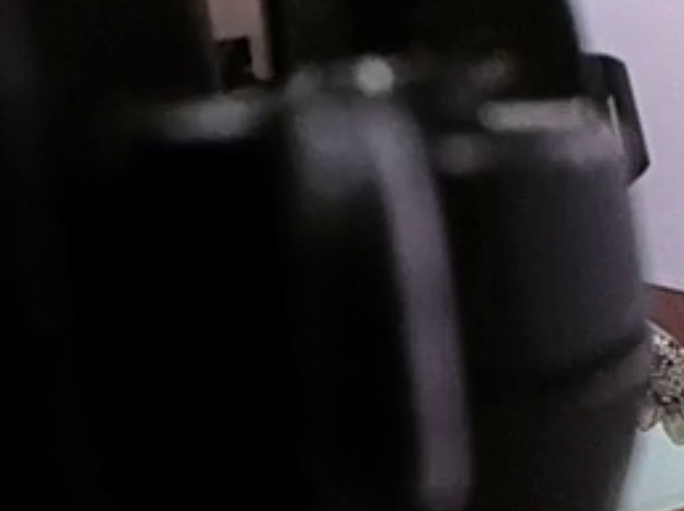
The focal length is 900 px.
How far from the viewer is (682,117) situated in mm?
650

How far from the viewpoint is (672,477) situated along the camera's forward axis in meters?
0.464

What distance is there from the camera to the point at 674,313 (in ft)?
2.039

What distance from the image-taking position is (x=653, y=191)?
685 millimetres

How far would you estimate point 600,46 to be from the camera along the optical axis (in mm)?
624
